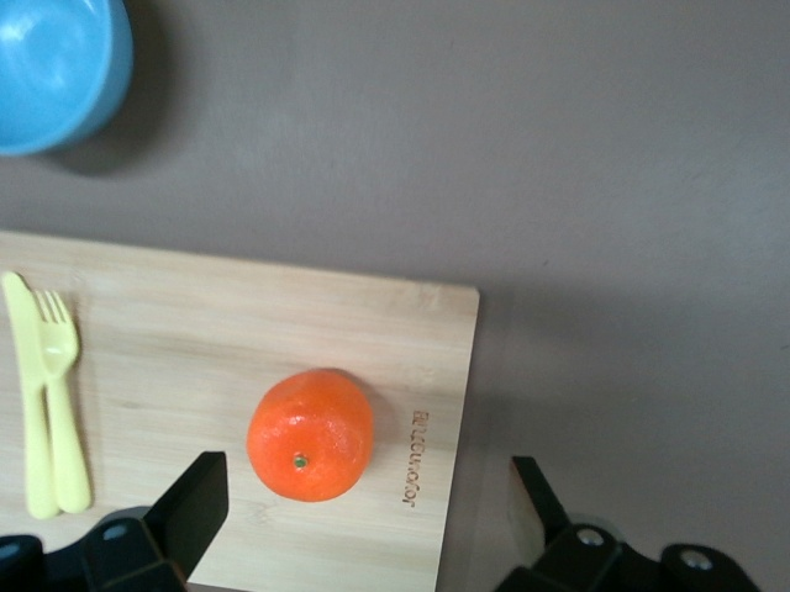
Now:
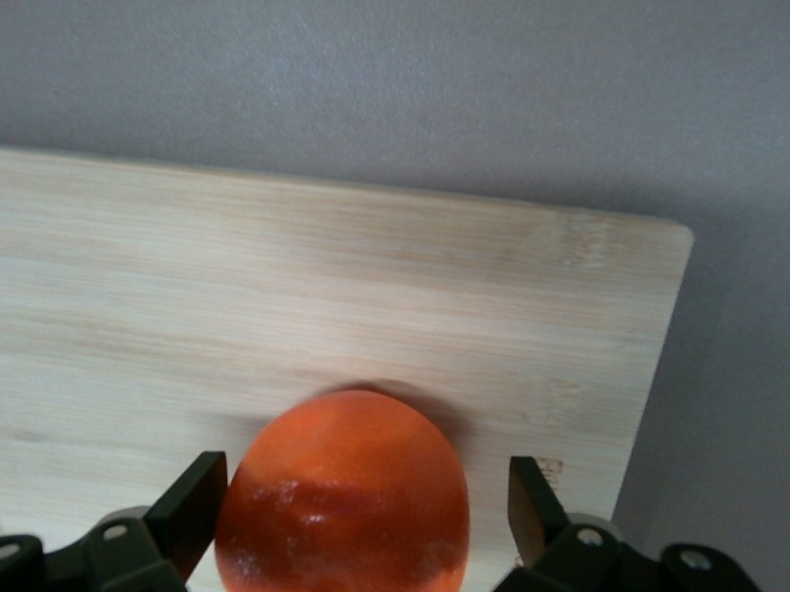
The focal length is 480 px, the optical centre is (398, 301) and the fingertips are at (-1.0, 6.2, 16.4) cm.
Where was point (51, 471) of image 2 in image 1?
[141, 427]
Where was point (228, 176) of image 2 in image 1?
[257, 263]
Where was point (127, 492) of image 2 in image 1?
[184, 439]
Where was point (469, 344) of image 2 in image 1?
[377, 348]
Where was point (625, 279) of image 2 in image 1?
[449, 315]
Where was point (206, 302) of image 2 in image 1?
[242, 326]
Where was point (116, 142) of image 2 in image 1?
[199, 245]
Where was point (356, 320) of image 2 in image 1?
[319, 335]
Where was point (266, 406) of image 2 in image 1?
[269, 383]
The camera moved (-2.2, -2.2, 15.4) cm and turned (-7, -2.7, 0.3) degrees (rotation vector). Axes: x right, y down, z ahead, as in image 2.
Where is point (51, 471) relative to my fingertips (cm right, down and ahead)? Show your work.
In image 1: (141, 427)
Lens distortion: small
With the camera's turn undone = (141, 427) rotated by (7, 2.7, -0.3) degrees = (176, 365)
Parallax in x = 176 − 51 = 125 px
Pixels from centre = 176 − 398 = -222 px
Depth = (focal length × move right − pixels from centre × move ahead) ÷ parallax = (480 × (-2.2) − (-222) × 15.4) ÷ 125 = (-1056 − (-3418.8)) ÷ 125 = 2362.8 ÷ 125 = 18.9 cm
Right of the camera ≈ -13.9 cm
Down from the camera ≈ 6.8 cm
From the fingertips = (right, down, depth) − fingertips = (-13.9, 6.8, 18.9) − (-1.0, 6.2, 16.4) = (-12.9, 0.6, 2.5) cm
Between the fingers? no
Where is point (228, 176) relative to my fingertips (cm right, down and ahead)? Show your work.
In image 1: (257, 263)
Lens distortion: small
With the camera's turn undone = (257, 263) rotated by (7, 2.7, -0.3) degrees = (279, 205)
Parallax in x = 279 − 228 = 51 px
Pixels from centre = 279 − 398 = -119 px
Depth = (focal length × move right − pixels from centre × move ahead) ÷ parallax = (480 × (-2.2) − (-119) × 15.4) ÷ 51 = (-1056 − (-1832.6)) ÷ 51 = 776.6 ÷ 51 = 15.2 cm
Right of the camera = (x − centre x) × depth ÷ focal length = (228 − 398) × 15.2 ÷ 480 = -5.4 cm
Down from the camera = (y − centre y) × depth ÷ focal length = (176 − 301) × 15.2 ÷ 480 = -4.0 cm
From the fingertips = (right, down, depth) − fingertips = (-5.4, -4.0, 15.2) − (-1.0, 6.2, 16.4) = (-4.4, -10.2, -1.2) cm
Between the fingers? no
